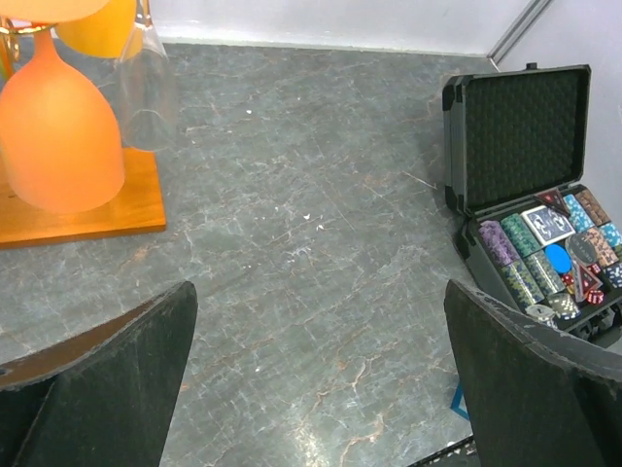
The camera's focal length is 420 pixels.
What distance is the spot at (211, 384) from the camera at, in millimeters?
477mm

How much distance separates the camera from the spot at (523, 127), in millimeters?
685mm

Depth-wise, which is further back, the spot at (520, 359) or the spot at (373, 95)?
the spot at (373, 95)

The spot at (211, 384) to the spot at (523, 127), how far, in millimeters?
619mm

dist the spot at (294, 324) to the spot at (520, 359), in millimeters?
461mm

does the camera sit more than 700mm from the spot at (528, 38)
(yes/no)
yes

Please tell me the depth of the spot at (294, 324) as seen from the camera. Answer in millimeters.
537mm

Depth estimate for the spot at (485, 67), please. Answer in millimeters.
953mm

